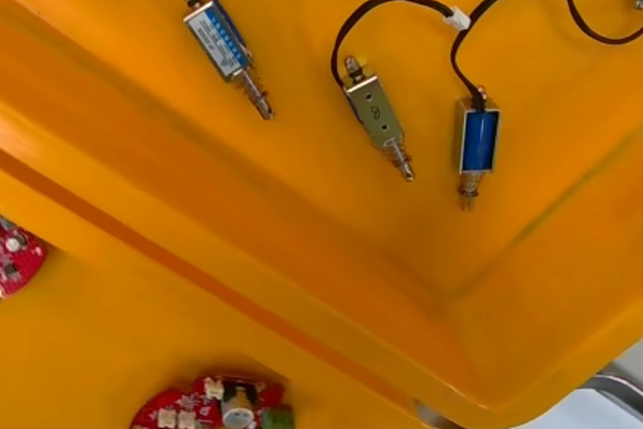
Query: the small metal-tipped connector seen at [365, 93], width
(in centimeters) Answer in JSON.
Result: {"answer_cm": 1.3}
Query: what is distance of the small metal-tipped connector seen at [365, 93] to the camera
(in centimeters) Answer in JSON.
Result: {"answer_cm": 23.2}
